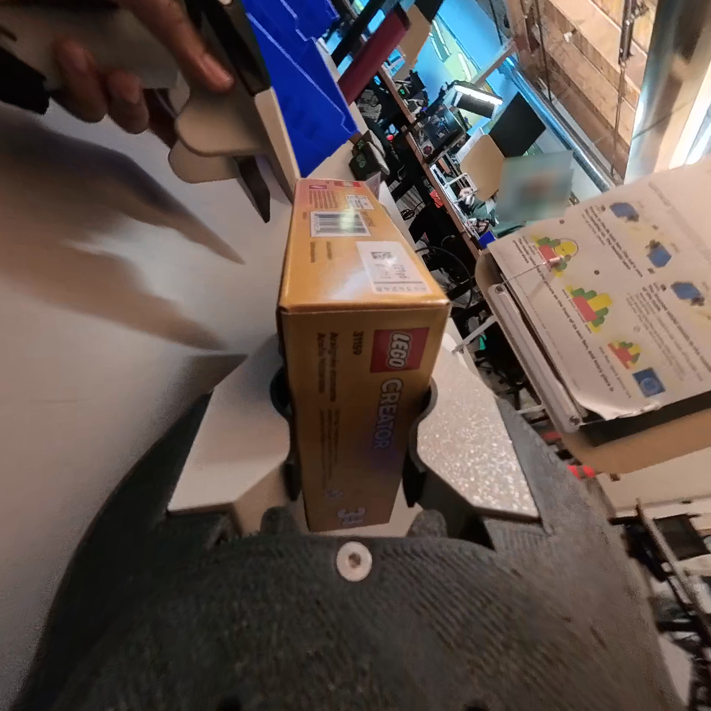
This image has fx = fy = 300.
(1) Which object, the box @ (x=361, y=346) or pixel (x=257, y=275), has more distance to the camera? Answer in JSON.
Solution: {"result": "pixel (x=257, y=275)"}
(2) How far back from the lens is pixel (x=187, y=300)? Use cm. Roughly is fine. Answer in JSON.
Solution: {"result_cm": 21}
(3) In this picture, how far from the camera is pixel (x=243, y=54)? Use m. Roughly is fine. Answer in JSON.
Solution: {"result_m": 0.16}
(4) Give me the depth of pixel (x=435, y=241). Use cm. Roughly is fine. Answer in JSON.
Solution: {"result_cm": 224}
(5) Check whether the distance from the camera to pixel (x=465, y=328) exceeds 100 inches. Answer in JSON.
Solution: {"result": false}
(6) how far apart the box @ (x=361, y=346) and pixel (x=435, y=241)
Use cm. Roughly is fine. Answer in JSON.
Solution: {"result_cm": 239}
